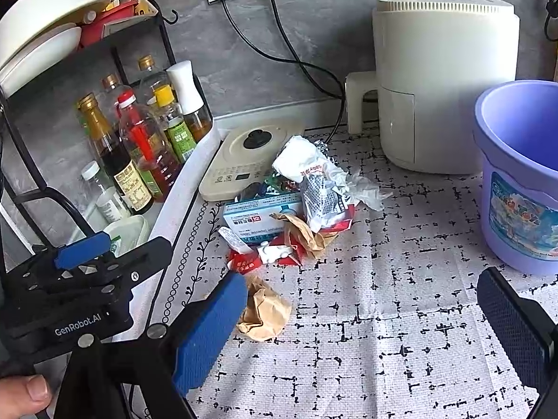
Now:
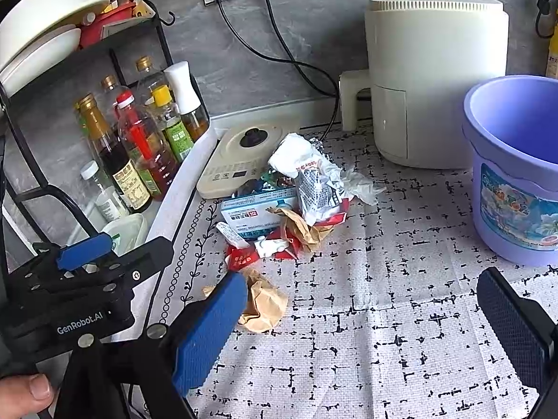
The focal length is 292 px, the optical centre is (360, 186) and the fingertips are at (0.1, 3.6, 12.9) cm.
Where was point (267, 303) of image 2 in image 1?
[270, 311]
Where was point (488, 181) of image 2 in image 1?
[499, 190]
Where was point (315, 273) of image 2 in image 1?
[320, 280]
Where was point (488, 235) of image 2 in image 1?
[496, 244]
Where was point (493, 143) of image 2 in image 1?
[504, 150]
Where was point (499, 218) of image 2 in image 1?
[508, 227]
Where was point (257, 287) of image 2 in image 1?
[260, 295]
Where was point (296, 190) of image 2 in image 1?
[300, 196]
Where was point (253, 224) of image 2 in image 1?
[256, 229]
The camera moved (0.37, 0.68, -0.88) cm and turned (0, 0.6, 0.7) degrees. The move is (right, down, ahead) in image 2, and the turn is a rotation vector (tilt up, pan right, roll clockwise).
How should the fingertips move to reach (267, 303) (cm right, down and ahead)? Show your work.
In image 1: (270, 311)
Lens distortion: too large to triangulate
Depth ≈ 27.7 cm
Right of the camera ≈ -9.8 cm
Down from the camera ≈ 12.1 cm
From the fingertips = (right, down, depth) - fingertips = (-9.8, 12.1, 27.7) - (0.1, 3.6, 12.9) = (-9.9, 8.5, 14.8) cm
Between the fingers? no
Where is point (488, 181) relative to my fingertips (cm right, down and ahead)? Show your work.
In image 1: (499, 190)
Lens distortion: too large to triangulate
Depth ≈ 26.2 cm
Right of the camera ≈ 12.3 cm
Down from the camera ≈ -0.5 cm
From the fingertips = (right, down, depth) - fingertips = (12.3, -0.5, 26.2) - (0.1, 3.6, 12.9) = (12.2, -4.1, 13.3) cm
Between the fingers? no
